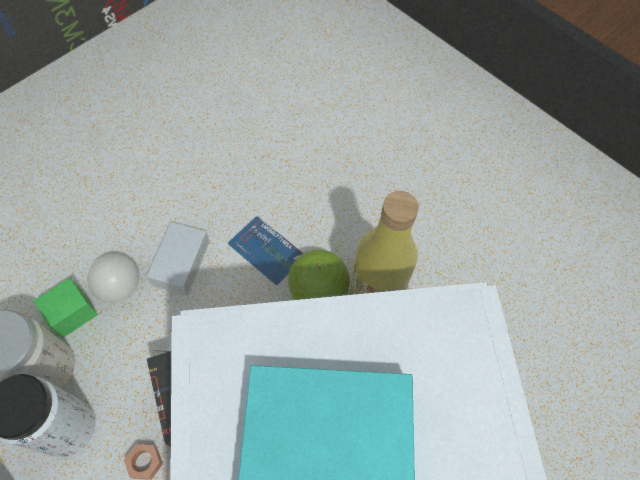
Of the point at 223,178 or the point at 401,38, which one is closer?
the point at 223,178

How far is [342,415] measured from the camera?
357mm

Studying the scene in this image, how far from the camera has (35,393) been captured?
0.510 metres

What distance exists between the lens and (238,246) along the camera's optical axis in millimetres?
722

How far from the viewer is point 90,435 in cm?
60.8

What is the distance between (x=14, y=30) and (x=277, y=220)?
17.36 inches

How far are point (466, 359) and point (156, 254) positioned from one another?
41.4 cm

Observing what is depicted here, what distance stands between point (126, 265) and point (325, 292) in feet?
0.751

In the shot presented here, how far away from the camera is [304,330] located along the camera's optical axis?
410 mm

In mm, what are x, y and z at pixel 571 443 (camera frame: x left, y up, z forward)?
(-272, -220, 624)

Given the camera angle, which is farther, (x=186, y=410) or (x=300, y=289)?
(x=300, y=289)

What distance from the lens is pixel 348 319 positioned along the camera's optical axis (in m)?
0.414

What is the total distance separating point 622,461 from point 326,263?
0.380m

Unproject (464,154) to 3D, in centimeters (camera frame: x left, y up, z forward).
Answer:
(-19.8, 11.7, 79.2)

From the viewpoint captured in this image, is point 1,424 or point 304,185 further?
point 304,185

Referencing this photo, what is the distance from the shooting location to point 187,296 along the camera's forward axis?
2.270 ft

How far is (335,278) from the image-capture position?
0.639 meters
